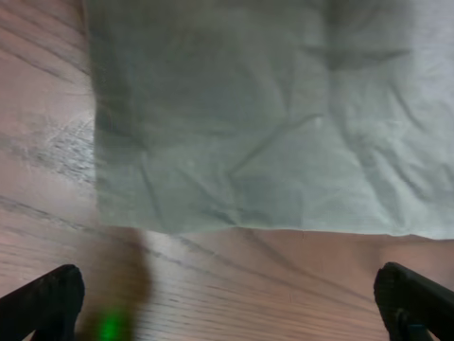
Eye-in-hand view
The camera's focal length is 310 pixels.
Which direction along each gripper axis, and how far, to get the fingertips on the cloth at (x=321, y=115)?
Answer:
right: 5.0 centimeters, then up: 2.6 centimeters, then forward: 9.4 centimeters
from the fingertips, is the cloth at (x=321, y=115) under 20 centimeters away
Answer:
yes
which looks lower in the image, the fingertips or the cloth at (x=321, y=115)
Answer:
the fingertips
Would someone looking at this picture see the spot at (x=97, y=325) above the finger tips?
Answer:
no
